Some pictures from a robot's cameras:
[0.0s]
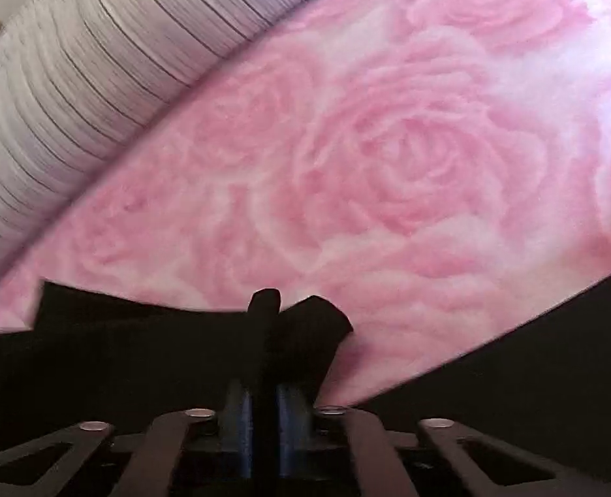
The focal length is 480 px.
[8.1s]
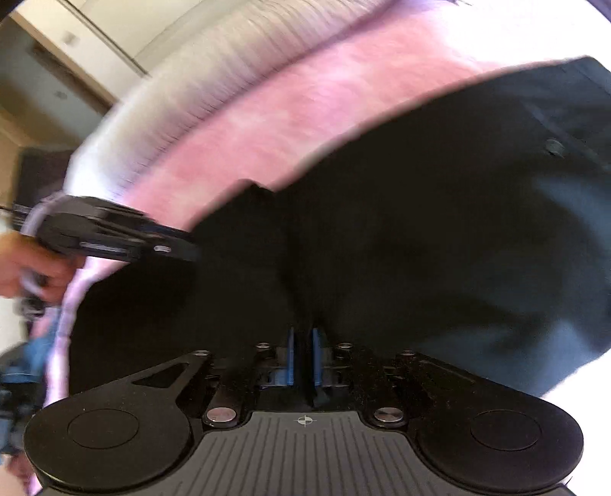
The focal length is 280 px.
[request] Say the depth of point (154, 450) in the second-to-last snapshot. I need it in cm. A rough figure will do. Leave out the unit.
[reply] 7
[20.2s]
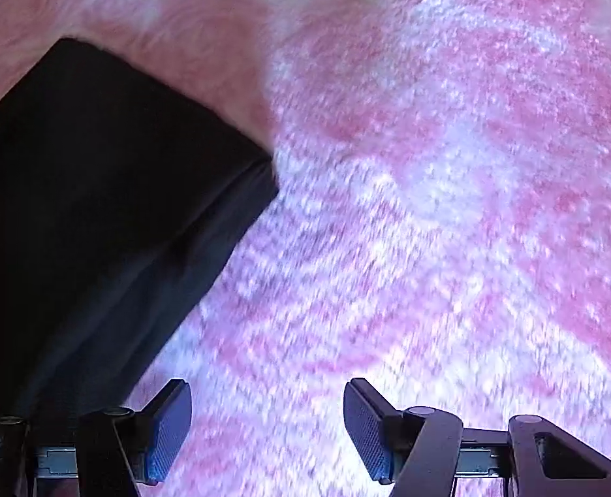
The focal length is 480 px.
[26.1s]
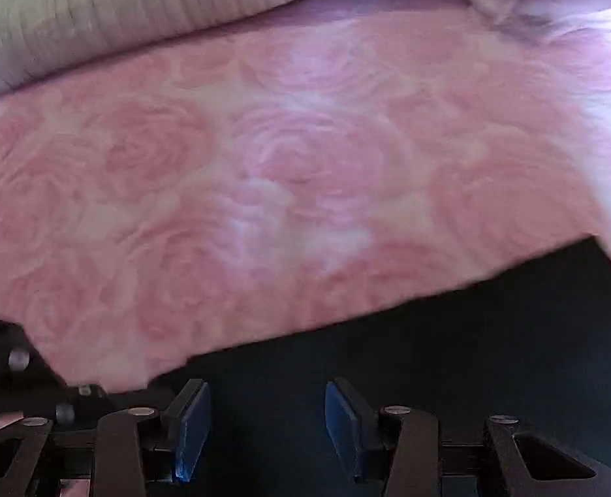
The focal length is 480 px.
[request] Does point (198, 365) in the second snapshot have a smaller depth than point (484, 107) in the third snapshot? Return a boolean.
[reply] True
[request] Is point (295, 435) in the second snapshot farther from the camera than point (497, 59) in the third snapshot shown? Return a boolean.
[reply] False
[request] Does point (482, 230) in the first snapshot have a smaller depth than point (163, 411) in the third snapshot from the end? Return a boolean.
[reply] False
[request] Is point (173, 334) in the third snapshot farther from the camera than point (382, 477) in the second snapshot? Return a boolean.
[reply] True
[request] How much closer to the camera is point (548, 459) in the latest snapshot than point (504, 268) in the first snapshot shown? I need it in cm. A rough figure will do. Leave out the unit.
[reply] 6
